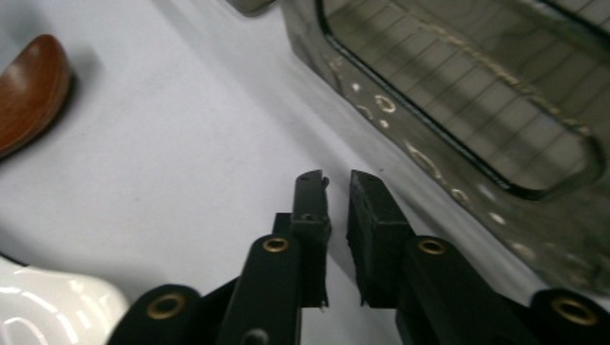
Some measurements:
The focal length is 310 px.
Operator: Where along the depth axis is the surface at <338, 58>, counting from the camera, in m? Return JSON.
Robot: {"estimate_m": 0.112}
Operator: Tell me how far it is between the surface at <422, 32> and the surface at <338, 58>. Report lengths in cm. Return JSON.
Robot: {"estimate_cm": 5.5}
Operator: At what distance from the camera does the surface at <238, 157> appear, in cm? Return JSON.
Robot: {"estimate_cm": 13.4}
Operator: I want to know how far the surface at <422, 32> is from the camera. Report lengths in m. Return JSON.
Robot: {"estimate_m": 0.141}
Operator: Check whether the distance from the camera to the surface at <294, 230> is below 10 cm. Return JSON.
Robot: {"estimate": true}
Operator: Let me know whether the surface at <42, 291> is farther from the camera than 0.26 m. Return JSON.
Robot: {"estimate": false}
